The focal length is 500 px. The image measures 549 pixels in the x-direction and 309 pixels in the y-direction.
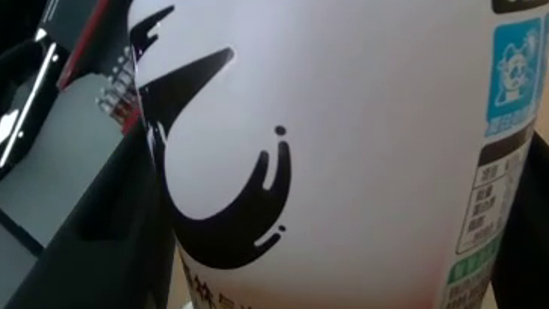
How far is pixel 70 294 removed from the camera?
75 mm

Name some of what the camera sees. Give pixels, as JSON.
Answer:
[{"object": "bottle", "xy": [334, 94]}]

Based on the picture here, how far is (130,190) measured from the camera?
9.5 centimetres

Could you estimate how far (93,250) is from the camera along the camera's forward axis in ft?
0.27

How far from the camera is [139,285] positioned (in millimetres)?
81

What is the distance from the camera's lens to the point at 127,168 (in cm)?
9.9

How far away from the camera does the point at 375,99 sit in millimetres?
64

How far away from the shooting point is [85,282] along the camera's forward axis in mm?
77

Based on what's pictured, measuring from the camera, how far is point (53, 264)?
79 mm
